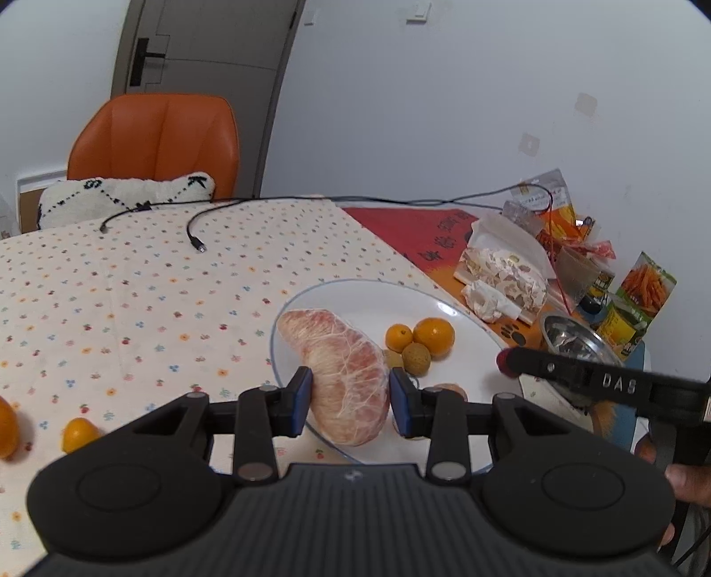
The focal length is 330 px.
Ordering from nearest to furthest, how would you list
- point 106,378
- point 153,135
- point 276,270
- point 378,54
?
point 106,378, point 276,270, point 153,135, point 378,54

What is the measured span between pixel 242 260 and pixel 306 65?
1.420 metres

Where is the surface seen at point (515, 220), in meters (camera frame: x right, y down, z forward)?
(0.255, -0.119, 0.466)

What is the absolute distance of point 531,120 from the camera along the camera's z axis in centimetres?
67.7

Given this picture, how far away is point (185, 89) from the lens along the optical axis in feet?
3.876

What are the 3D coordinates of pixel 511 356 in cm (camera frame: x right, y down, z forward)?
(10.5, 4.0, 20.0)

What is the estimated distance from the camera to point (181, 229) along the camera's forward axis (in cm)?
38.7

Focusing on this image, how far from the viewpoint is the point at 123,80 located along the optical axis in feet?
3.115

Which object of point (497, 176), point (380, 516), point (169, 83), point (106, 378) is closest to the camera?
point (380, 516)

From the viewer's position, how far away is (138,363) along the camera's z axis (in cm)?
20.9

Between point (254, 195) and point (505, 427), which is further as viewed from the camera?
point (254, 195)

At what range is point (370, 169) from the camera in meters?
1.137

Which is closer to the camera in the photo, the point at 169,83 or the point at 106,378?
the point at 106,378

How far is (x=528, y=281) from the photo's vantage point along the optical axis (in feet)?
1.331

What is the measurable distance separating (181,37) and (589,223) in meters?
1.712

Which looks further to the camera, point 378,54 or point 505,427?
point 378,54

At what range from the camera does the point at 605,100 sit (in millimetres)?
507

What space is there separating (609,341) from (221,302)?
506mm

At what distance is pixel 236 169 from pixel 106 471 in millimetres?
779

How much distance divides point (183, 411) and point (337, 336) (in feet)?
0.294

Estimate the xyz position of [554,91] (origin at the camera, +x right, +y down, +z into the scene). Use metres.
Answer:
(0.511, -0.523, 0.601)

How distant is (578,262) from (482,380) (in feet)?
1.123

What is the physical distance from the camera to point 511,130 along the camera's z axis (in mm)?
727
